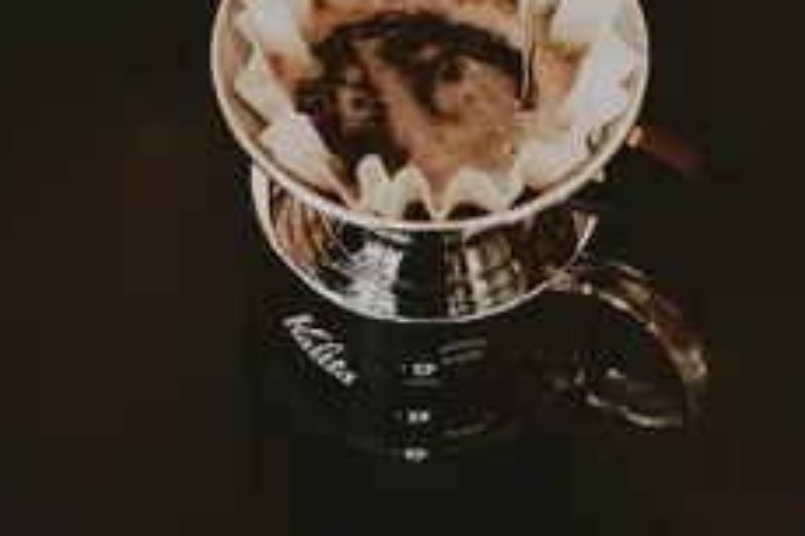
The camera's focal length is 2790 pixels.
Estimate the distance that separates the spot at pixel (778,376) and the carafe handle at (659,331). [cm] 7.5cm.
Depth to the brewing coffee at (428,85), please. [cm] 72.4cm.
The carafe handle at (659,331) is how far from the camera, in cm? 71.6cm.
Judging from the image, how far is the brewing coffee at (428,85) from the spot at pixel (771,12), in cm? 16.8cm.
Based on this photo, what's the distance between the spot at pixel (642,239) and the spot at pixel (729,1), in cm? 9.3cm.
